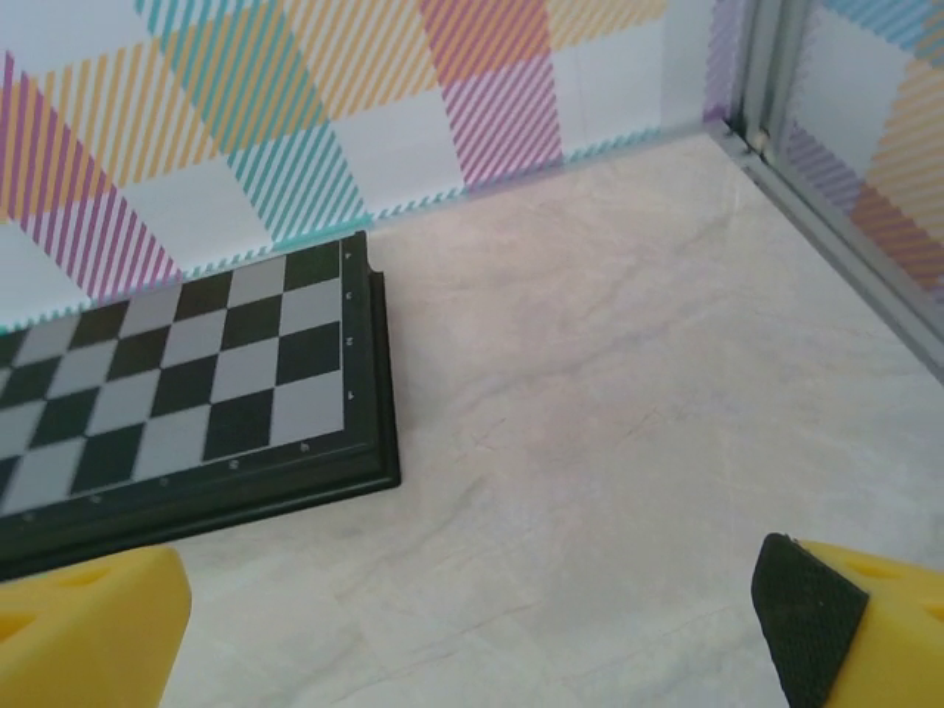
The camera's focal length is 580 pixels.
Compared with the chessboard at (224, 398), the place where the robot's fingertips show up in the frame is lower.
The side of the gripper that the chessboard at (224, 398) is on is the left.
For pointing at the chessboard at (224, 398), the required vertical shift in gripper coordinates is down.
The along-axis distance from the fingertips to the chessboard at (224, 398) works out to 0.219 m.
